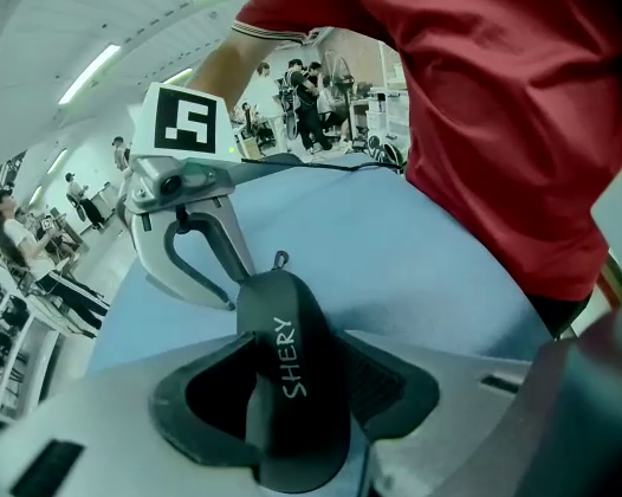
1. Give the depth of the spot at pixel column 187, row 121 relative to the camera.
around 108 mm
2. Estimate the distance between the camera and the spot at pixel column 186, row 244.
around 327 mm
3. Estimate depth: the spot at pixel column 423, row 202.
around 274 mm
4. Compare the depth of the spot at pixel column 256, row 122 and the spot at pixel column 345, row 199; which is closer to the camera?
the spot at pixel column 345, row 199
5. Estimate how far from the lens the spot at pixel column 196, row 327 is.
around 186 mm
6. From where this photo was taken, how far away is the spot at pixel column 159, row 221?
around 113 mm
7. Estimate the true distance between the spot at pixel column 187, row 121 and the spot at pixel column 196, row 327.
around 222 mm
